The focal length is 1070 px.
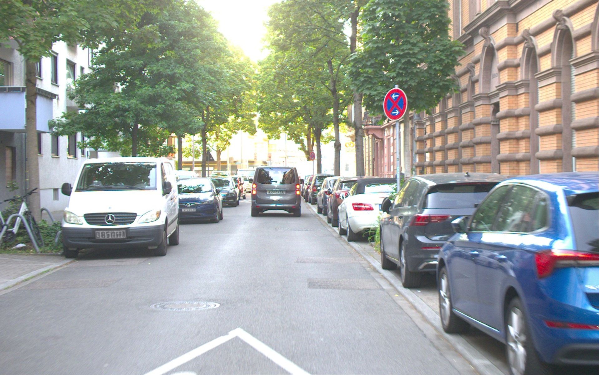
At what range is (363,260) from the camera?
18520 mm

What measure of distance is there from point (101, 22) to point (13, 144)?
36.5ft

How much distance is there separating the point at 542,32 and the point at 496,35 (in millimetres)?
4358

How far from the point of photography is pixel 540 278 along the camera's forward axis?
6.89 meters

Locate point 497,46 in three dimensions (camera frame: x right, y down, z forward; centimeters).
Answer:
(576, -394, 3082)

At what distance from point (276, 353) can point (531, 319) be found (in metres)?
2.60

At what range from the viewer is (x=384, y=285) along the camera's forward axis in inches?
567

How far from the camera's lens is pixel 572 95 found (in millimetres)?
24334

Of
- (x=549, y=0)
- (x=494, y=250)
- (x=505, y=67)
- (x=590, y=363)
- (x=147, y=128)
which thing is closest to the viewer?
(x=590, y=363)

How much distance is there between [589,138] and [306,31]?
16064 mm

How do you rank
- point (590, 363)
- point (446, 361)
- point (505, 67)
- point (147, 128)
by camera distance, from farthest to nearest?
1. point (147, 128)
2. point (505, 67)
3. point (446, 361)
4. point (590, 363)

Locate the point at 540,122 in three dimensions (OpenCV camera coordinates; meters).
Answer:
(6.26, -1.58, 27.53)

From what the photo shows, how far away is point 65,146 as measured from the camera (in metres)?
41.5

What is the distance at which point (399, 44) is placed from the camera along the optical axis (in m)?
20.6

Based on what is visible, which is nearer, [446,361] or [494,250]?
[494,250]

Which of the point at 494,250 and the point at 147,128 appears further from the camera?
the point at 147,128

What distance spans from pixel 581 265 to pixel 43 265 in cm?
1268

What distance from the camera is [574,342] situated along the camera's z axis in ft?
21.7

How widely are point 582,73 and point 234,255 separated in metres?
9.66

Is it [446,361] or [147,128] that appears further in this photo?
[147,128]

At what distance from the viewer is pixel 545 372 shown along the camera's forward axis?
702 centimetres

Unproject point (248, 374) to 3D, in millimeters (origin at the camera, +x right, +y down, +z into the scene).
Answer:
(-368, 1420, 8032)

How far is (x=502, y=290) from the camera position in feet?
26.1
